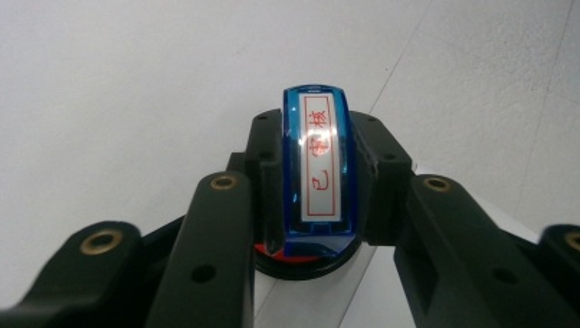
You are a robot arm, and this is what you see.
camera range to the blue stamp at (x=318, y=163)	98 mm
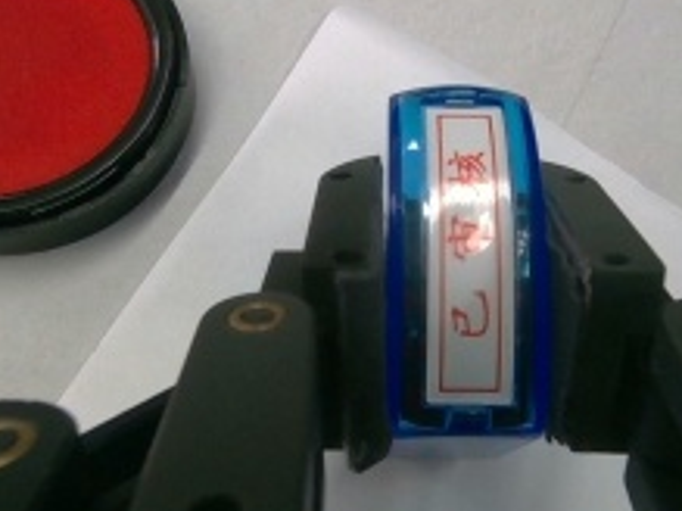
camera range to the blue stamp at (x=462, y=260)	87 mm
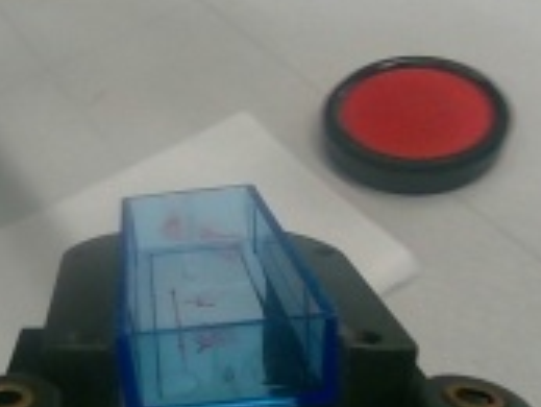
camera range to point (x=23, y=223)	268 mm
